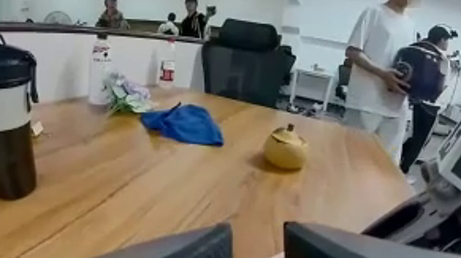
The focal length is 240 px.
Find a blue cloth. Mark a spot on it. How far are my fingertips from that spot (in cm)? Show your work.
Where the fingertips would meet: pixel (268, 220), depth: about 11.0 cm
Blue cloth: pixel (186, 122), depth: about 60.1 cm
Forward = object depth - fingertip depth = 60.1 - 11.0 = 49.1 cm
Right of the fingertips: about -17.5 cm
Down from the fingertips: about -2.3 cm
Straight-line distance = sqrt(forward^2 + right^2 + down^2) = sqrt(49.1^2 + (-17.5)^2 + (-2.3)^2) = 52.2 cm
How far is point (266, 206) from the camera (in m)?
0.355
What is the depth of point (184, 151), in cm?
49.1
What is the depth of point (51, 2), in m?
4.148
